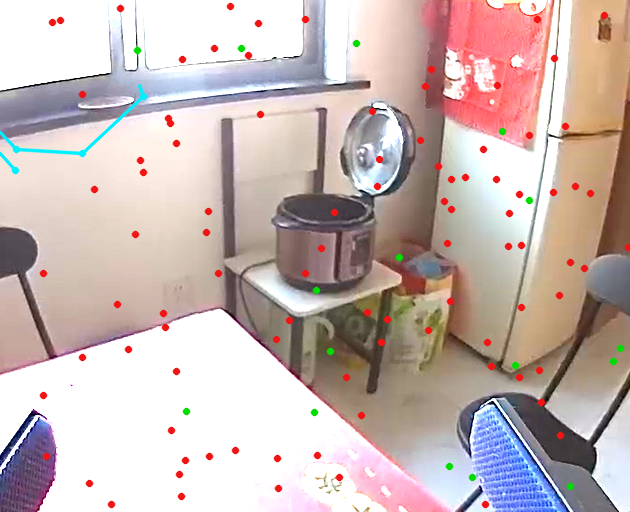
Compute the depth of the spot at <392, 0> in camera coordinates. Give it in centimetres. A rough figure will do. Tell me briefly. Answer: Depth: 174 cm.
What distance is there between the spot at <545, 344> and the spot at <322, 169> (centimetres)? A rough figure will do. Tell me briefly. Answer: About 105 cm apart.
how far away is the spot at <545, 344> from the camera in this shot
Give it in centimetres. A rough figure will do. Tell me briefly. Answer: Maybe 197 cm.
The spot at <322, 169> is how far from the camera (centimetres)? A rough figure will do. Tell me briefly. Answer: Looks like 180 cm.
